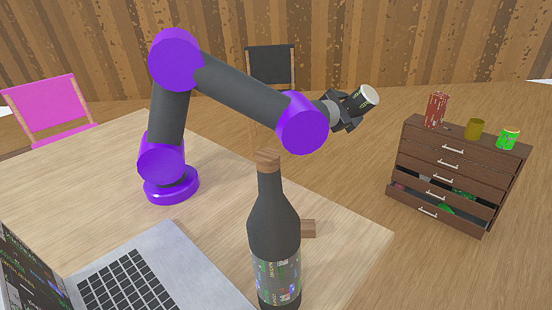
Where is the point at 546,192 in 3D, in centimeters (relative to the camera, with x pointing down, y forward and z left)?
(26.1, 200.9, -185.8)

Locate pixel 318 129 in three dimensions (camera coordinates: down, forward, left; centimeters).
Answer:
(-5.3, 60.3, -8.7)

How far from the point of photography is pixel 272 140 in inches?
110.06

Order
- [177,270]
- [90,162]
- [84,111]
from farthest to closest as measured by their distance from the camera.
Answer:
[84,111]
[90,162]
[177,270]

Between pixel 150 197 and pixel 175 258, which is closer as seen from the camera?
pixel 175 258

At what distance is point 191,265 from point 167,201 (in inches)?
8.16

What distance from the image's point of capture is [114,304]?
0.50m

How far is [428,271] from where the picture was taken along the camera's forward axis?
156.8 cm

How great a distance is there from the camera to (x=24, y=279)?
383 millimetres

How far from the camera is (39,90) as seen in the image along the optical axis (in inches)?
77.54

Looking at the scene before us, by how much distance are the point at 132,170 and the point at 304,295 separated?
2.029 feet

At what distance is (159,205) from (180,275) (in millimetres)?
229

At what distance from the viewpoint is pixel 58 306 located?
43.3 centimetres

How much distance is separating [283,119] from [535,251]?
1.88 m

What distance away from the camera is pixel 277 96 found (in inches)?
23.85

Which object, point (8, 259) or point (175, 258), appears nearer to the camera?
point (8, 259)

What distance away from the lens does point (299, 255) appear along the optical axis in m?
0.42

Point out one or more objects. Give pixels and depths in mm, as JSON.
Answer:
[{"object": "bottle", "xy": [274, 238], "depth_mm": 375}, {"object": "can", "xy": [361, 101], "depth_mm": 750}]
